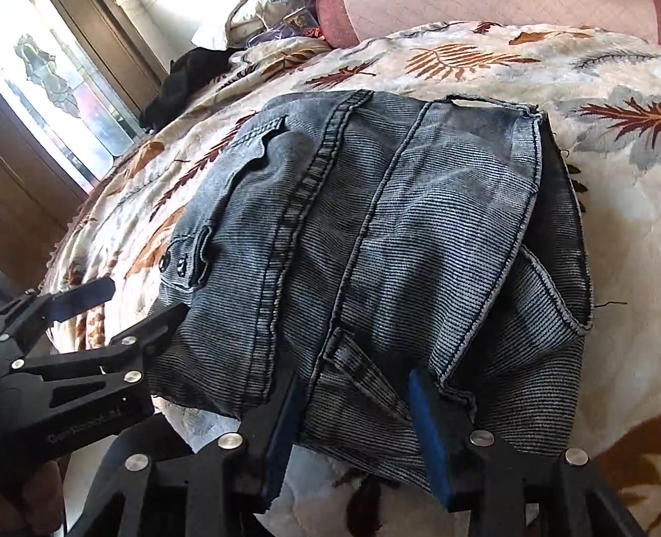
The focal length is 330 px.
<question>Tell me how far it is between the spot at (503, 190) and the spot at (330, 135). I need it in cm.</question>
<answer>9.5 cm.</answer>
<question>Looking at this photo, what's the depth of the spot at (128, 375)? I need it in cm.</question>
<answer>10.8 cm.</answer>
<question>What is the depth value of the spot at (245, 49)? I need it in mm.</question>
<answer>687 mm.</answer>
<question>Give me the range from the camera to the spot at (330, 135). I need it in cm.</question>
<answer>16.4 cm.</answer>
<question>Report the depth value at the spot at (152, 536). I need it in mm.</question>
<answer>43 mm.</answer>
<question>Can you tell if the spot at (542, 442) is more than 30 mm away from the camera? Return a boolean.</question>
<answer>True</answer>
